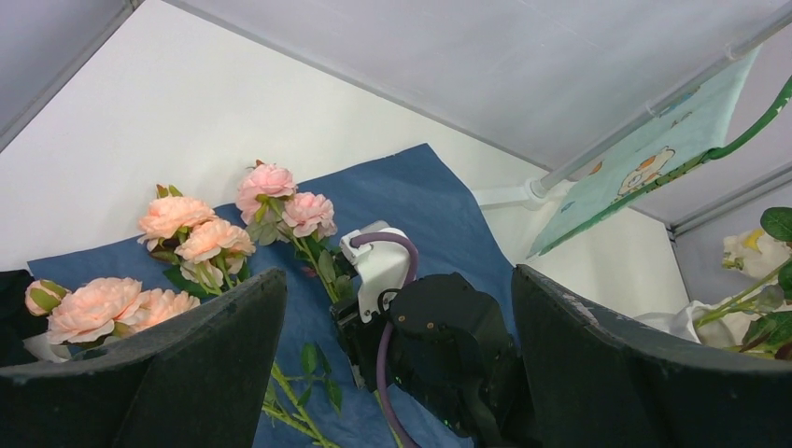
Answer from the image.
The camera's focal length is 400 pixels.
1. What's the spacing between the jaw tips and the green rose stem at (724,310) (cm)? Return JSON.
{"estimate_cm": 40.3}
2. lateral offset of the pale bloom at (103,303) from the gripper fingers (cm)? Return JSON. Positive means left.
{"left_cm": 23.7}
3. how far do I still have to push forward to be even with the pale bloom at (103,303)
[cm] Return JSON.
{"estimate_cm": 7.6}
